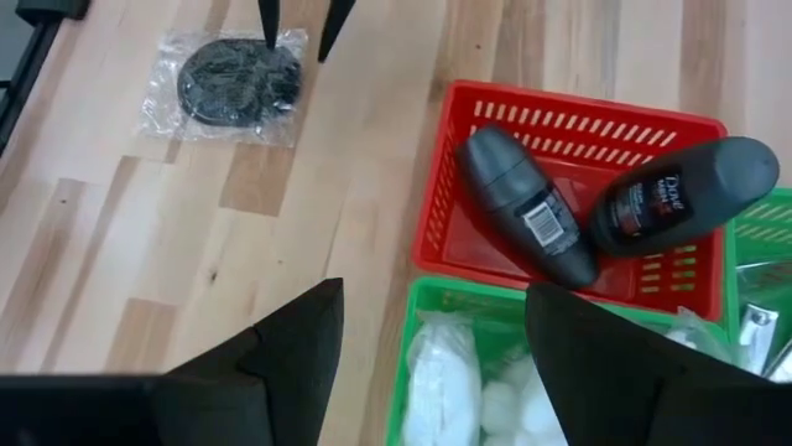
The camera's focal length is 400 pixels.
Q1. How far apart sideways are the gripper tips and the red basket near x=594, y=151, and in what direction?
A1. right: 4.6 in

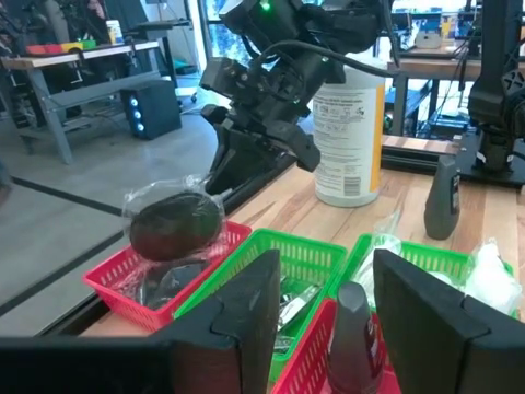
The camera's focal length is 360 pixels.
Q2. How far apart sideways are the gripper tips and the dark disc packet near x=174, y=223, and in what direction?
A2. left: 5.5 in

